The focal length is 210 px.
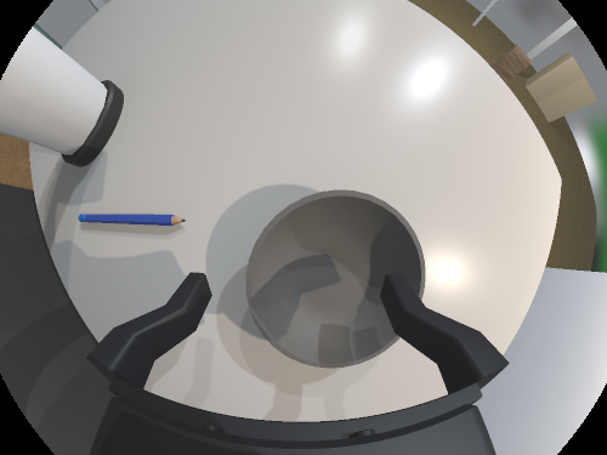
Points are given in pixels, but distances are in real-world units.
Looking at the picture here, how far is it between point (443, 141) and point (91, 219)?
292 mm

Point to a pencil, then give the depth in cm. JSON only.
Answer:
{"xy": [131, 219], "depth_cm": 11.3}

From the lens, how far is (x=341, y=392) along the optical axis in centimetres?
12.0

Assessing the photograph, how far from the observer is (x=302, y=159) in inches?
4.96

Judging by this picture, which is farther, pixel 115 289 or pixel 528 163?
pixel 528 163

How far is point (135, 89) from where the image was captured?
12.3cm

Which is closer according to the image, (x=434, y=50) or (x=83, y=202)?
(x=83, y=202)

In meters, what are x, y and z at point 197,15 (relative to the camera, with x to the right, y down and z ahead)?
(-0.122, -0.241, 0.129)

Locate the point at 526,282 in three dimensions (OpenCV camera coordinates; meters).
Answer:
(0.243, 0.060, 0.132)

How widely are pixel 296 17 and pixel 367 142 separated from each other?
0.155 metres

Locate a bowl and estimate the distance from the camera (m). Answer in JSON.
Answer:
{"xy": [330, 277], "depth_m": 0.120}

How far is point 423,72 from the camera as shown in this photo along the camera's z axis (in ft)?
0.441

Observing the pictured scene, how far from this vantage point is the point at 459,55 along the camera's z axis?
0.140 m

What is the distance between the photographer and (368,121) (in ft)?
0.423

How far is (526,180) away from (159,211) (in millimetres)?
350

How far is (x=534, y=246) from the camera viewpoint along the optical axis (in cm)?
13.4

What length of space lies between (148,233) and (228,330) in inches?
3.39

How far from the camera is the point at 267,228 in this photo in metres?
0.097
